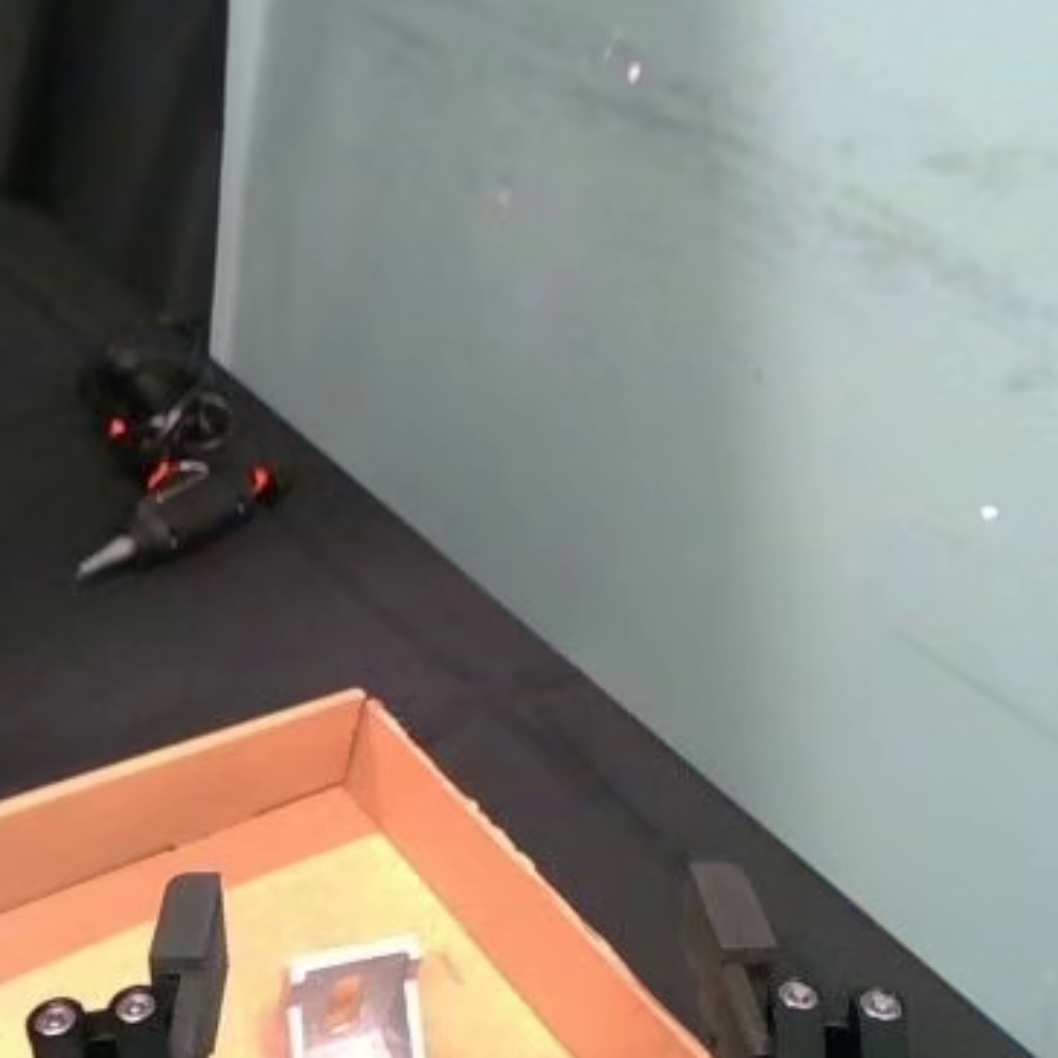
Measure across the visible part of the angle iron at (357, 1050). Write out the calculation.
Actual size ≈ 3.4 cm
Endpoints: (291, 1057), (421, 1044)
Size in pixels = √((421 − 291)² + (1057 − 1044)²) = 131 px
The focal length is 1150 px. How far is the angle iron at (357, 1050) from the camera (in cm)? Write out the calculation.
Depth = focal length × actual size ÷ size in pixels = 1150 × 3.4 ÷ 131 = 29.8 cm
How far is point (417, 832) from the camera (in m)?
0.365
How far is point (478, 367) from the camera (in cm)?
90.2
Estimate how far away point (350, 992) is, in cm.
29.4
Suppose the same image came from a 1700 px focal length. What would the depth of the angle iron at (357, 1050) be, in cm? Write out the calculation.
Depth = focal length × actual size ÷ size in pixels = 1700 × 3.4 ÷ 131 = 44.1 cm
